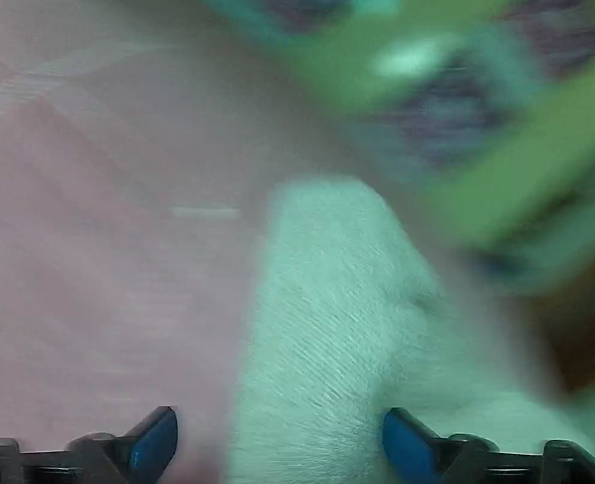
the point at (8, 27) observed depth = 10.8 inches
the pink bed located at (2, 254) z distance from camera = 6.6 inches
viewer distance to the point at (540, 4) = 52.0 inches
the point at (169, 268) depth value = 9.7 inches
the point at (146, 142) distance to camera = 12.5 inches
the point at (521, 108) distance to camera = 60.7 inches
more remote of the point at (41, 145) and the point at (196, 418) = The point at (41, 145)
